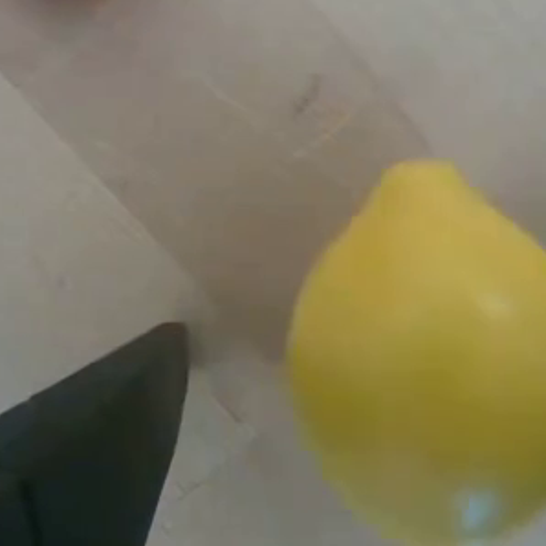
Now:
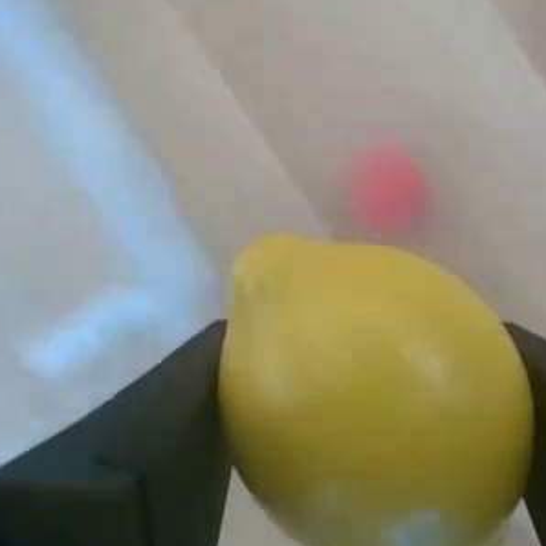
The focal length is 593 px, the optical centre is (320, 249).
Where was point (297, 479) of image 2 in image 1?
moved
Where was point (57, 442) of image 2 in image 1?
on the gripper
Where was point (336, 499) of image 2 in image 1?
moved
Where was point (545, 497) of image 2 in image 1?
on the gripper
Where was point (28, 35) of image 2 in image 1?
out of view
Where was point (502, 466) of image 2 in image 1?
on the gripper
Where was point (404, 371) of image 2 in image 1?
moved
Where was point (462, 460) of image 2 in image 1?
moved
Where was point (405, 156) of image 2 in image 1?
out of view
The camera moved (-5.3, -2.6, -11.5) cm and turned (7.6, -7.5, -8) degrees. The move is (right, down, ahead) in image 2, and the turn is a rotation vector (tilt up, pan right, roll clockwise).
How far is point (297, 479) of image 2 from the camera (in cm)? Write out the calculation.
In image 1: it moved, so can't triangulate
Depth by eye ≈ 7.7 cm
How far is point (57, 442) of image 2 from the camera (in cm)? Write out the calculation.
In image 1: it moves with the camera, so can't triangulate
Depth by eye ≈ 6.0 cm
